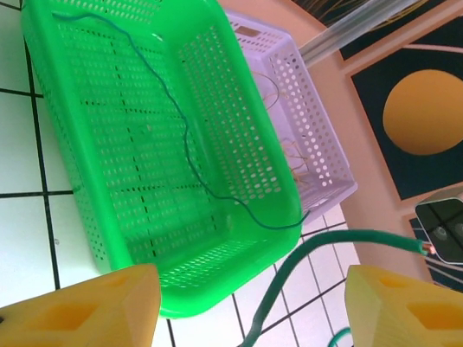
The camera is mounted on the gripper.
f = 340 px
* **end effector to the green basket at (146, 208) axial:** 239 mm
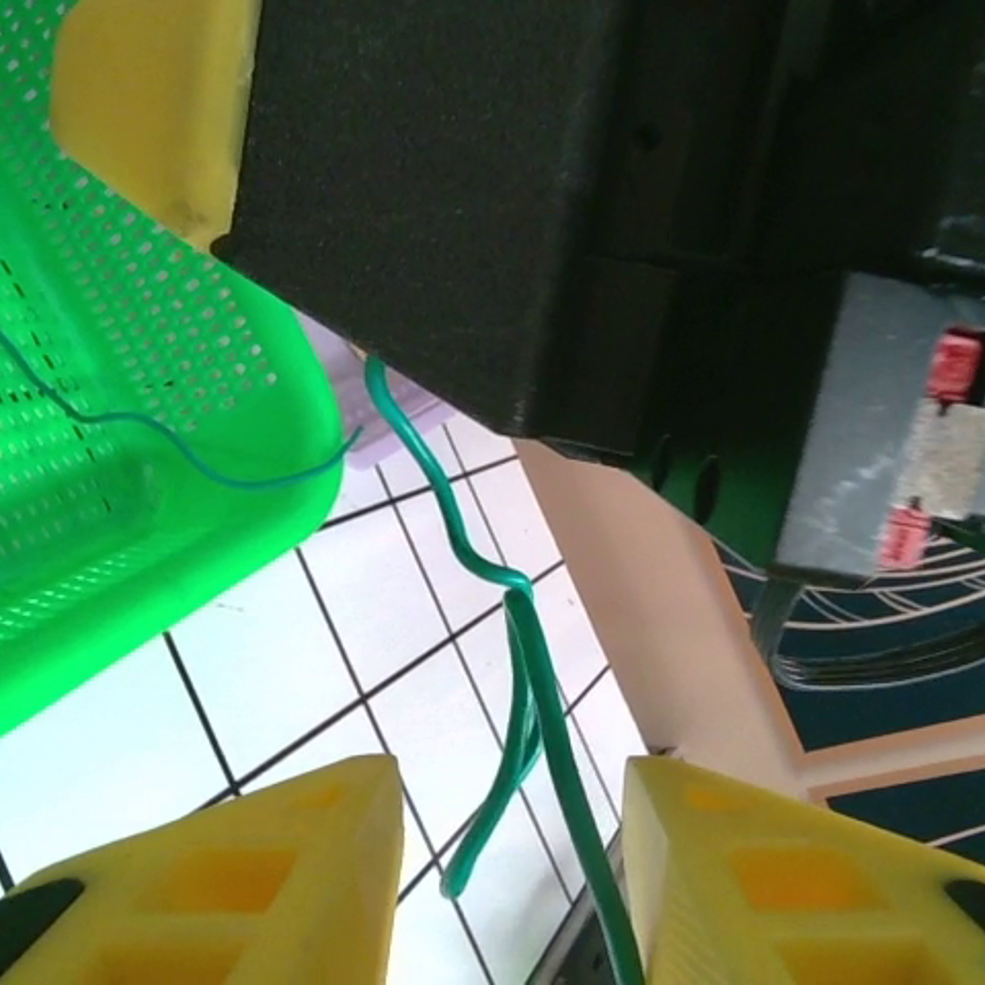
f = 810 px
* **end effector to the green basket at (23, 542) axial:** 217 mm
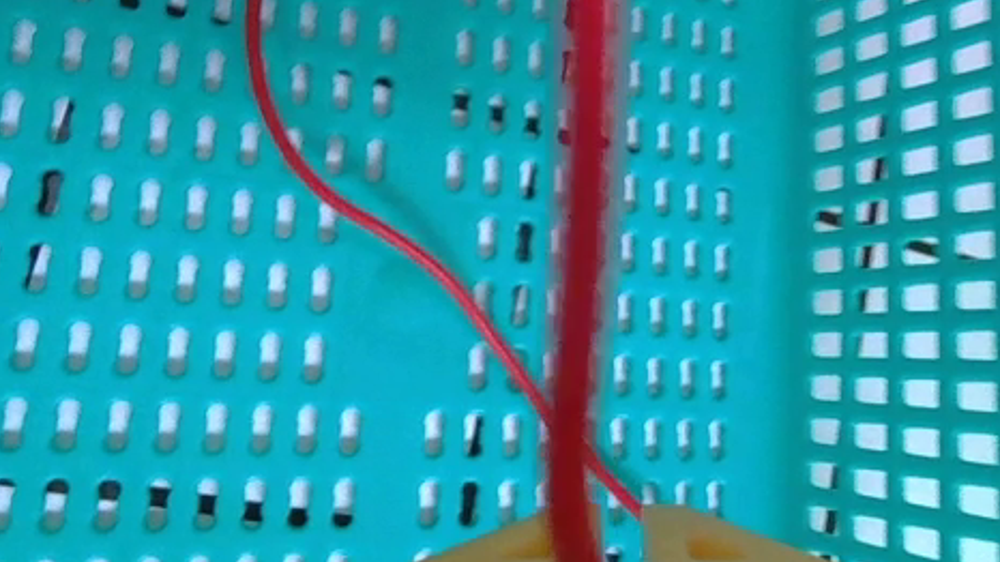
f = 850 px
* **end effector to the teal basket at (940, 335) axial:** 85 mm
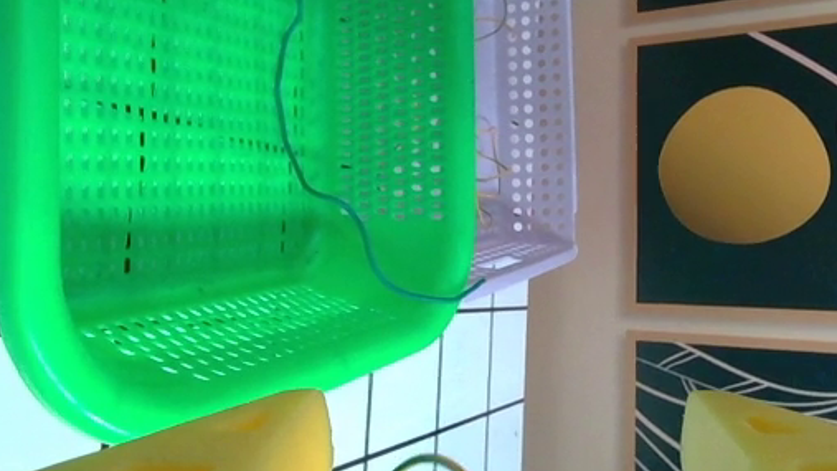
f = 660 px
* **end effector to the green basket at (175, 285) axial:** 193 mm
